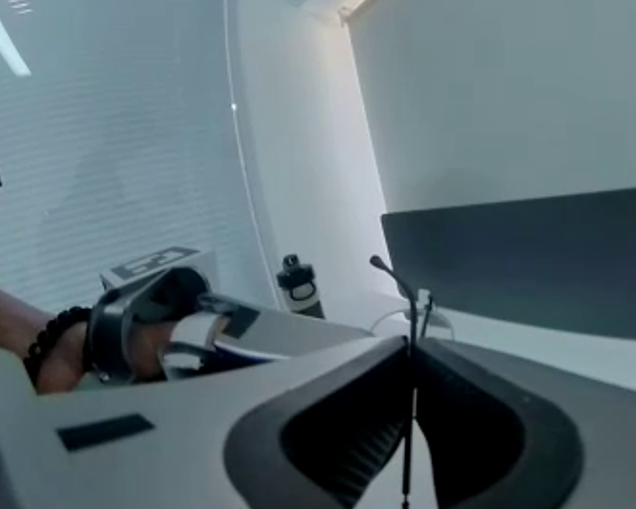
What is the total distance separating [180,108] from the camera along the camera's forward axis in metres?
0.770

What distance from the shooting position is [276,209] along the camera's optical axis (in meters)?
0.883

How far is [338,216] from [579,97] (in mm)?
757

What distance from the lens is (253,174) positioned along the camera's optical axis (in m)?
0.856

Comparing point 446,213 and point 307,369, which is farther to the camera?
point 446,213

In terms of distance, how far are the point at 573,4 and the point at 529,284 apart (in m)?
0.568

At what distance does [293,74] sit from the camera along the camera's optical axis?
0.839 metres

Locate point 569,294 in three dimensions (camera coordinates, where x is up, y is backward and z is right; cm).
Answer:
(-8.5, -35.7, 39.1)

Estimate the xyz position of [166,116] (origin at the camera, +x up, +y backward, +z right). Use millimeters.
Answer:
(357, -761, -442)

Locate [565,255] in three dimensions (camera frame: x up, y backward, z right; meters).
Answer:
(-0.018, -0.340, 0.370)

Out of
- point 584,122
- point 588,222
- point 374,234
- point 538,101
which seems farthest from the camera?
point 374,234

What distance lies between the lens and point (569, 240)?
32.6cm

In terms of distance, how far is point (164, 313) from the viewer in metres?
0.166

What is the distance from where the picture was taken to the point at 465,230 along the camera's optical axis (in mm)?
506

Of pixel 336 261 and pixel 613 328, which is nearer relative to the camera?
pixel 613 328

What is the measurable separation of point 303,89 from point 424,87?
0.396 m

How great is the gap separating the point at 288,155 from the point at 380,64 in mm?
417

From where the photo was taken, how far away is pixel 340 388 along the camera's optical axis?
7.9 cm

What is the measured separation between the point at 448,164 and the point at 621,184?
442mm

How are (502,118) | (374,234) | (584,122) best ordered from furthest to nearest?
(374,234) → (502,118) → (584,122)

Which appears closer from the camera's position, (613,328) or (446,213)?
(613,328)

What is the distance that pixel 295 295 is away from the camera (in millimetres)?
660

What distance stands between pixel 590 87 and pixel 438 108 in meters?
0.400
